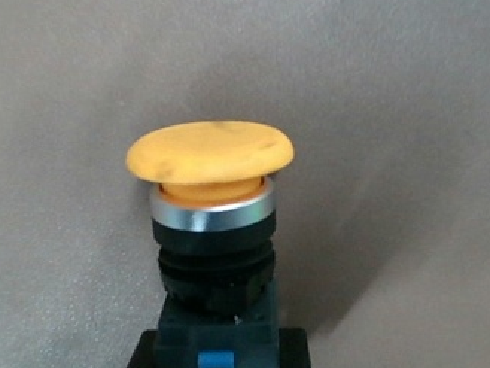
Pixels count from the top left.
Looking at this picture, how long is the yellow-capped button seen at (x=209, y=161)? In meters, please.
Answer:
0.04
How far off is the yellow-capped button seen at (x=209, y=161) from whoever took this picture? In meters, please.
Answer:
0.12
